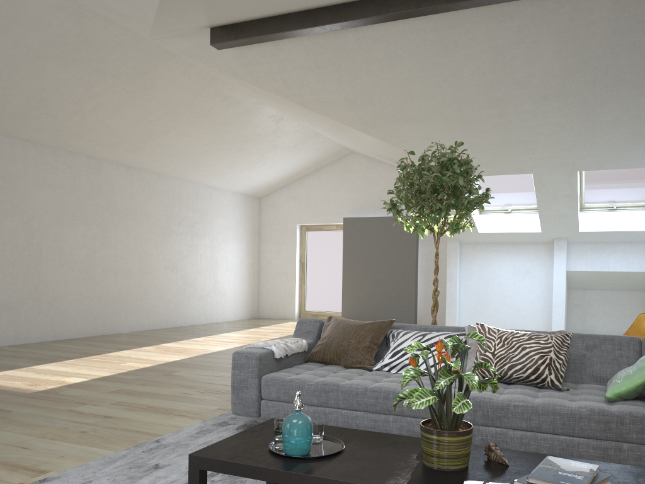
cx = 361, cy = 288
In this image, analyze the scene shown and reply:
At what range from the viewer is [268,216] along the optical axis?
12854mm

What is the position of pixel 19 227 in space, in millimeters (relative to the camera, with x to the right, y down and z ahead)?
(-4605, -825, 7542)

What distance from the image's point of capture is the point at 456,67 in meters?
6.08

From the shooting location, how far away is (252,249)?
500 inches

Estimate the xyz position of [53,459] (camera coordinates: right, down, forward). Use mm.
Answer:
(-1651, 914, 2996)

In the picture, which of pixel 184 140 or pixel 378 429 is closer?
pixel 378 429

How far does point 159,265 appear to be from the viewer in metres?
10.00

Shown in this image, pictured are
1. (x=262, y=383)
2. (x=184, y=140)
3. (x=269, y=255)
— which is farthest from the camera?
(x=269, y=255)

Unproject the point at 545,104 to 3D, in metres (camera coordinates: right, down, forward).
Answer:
(2.11, -2.11, 6.42)

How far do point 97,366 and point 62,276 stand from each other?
289 centimetres

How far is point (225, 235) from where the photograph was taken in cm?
1175

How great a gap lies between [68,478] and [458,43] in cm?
519

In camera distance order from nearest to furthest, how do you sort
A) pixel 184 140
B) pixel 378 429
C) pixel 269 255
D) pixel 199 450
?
1. pixel 199 450
2. pixel 378 429
3. pixel 184 140
4. pixel 269 255

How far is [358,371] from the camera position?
3523mm

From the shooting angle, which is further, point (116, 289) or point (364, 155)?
point (364, 155)

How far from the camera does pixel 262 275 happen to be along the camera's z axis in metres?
12.9

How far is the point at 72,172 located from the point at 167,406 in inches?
220

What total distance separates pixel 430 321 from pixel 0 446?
352 inches

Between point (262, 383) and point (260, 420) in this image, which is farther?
point (260, 420)

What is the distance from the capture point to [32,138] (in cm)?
759

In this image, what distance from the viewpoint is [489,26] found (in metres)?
5.49

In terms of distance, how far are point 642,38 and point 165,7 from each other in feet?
14.2

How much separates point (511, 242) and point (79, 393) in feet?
24.6
